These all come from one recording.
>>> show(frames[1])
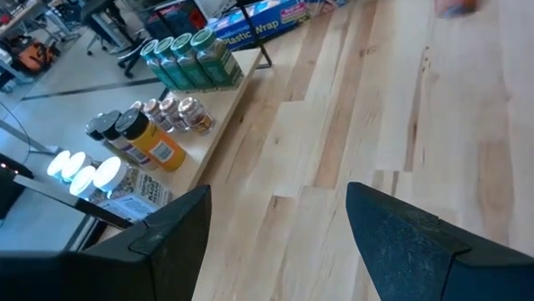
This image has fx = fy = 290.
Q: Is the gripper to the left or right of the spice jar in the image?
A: Right.
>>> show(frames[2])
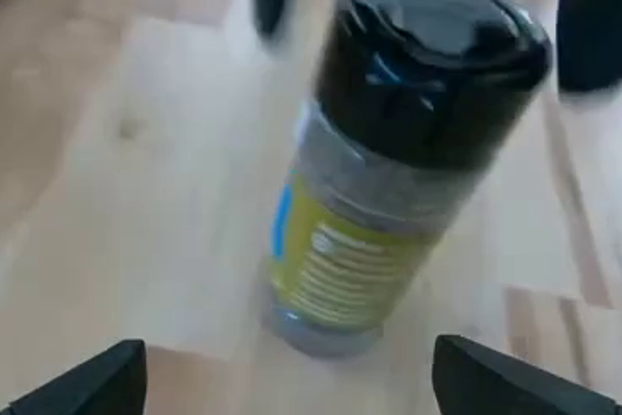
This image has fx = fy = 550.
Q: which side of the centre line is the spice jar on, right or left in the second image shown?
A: Right.
